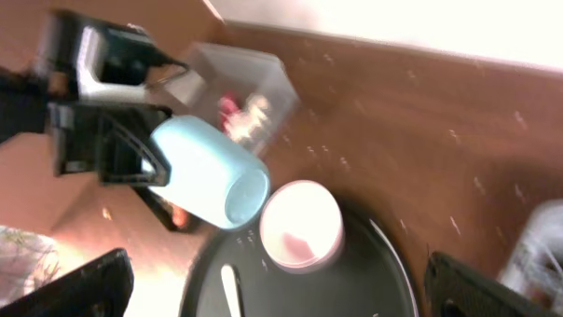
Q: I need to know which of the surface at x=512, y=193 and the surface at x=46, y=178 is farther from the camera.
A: surface at x=46, y=178
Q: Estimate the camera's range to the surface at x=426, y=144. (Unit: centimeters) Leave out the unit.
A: 43.8
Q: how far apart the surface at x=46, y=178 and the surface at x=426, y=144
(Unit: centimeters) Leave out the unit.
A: 90.6
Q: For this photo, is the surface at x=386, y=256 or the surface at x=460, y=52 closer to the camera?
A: surface at x=386, y=256
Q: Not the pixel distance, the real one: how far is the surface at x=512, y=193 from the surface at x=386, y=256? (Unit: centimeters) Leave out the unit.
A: 16.5
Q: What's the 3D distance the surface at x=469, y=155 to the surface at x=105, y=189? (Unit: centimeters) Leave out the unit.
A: 82.7
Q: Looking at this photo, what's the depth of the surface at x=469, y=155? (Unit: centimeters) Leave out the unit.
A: 40.3
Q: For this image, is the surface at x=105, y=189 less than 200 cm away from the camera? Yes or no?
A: yes
